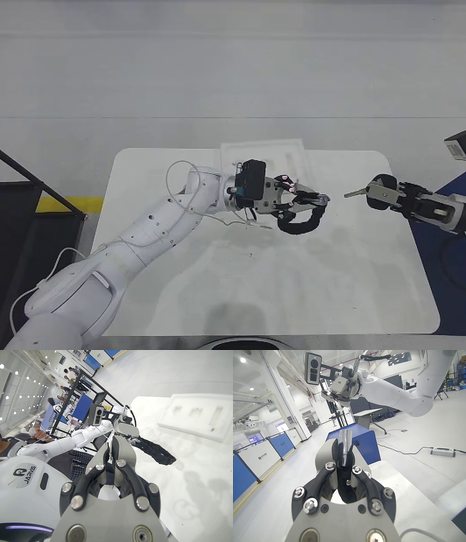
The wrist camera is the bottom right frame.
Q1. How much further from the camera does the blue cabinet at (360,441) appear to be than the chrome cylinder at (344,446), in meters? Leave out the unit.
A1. 0.52

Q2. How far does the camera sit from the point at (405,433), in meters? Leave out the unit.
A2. 2.15

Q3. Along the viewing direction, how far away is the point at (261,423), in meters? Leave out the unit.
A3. 5.15

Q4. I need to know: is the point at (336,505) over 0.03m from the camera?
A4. Yes

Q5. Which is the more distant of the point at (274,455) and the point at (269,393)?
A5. point at (269,393)

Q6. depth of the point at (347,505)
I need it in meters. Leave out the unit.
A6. 0.06

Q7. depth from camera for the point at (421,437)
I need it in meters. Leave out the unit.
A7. 1.75

